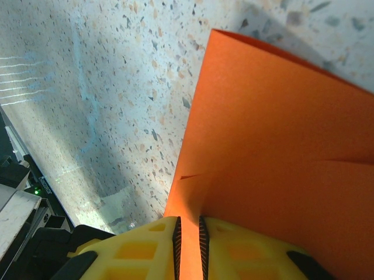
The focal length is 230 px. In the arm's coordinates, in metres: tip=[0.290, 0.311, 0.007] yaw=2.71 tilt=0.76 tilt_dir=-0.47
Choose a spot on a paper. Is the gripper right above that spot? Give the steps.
Paper: pixel (280, 163)
Where the gripper would land: (192, 226)
Gap right in the picture ≈ 0.030 m
Gap up in the picture ≈ 0.042 m
Picture right, in the arm's axes = (cos(yaw), sin(yaw)) = (cos(2.71), sin(2.71)) = (-0.908, 0.418)
Picture up, in the arm's axes = (-sin(yaw), cos(yaw)) = (-0.418, -0.908)
Move = gap right · picture right + gap up · picture up = 0.030 · (-0.908, 0.418) + 0.042 · (-0.418, -0.908) = (-0.045, -0.026) m
Goal = tip + move = (0.290, 0.311) + (-0.045, -0.026) = (0.245, 0.285) m
Distance to move = √((-0.045)² + (-0.026)²) = 0.052 m
Lined up (within 0.02 m)? 0.052 ≥ 0.02, so no
